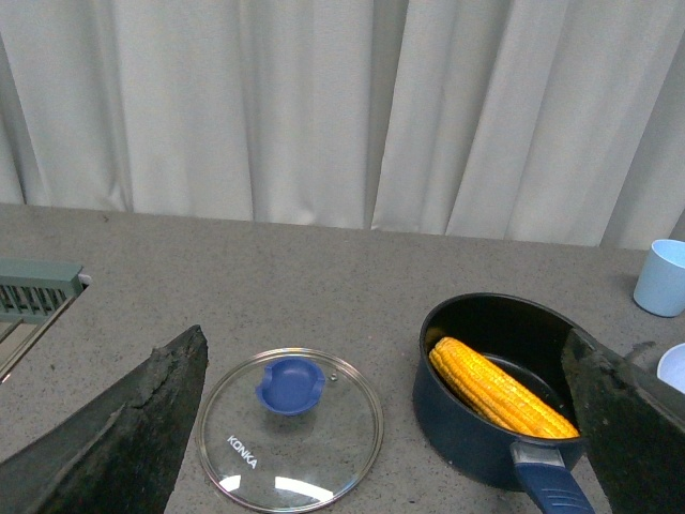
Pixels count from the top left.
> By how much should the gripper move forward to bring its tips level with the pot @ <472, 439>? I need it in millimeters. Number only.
143
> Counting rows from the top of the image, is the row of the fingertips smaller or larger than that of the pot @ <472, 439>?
smaller
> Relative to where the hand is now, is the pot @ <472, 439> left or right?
right
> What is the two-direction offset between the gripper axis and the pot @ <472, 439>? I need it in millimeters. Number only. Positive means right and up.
[93, -222]
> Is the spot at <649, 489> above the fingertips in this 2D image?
no
